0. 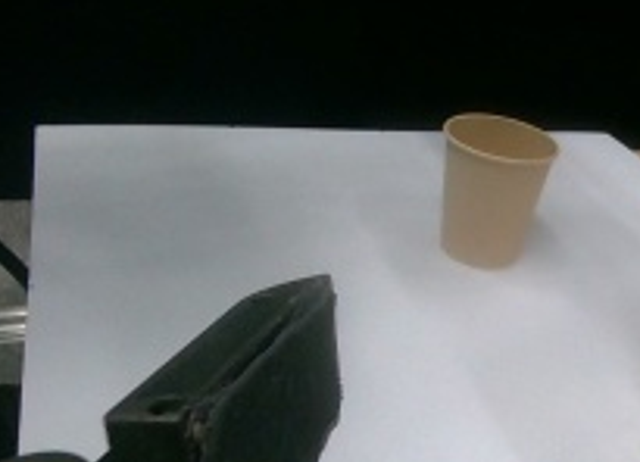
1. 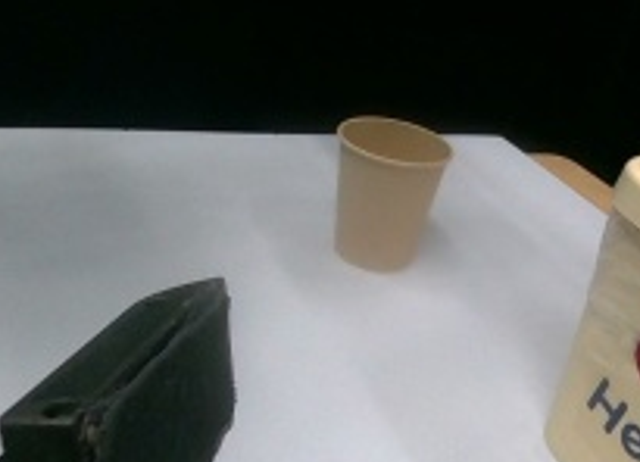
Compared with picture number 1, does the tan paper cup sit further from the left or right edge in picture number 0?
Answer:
Left
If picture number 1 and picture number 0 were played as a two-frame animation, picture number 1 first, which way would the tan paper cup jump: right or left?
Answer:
Right
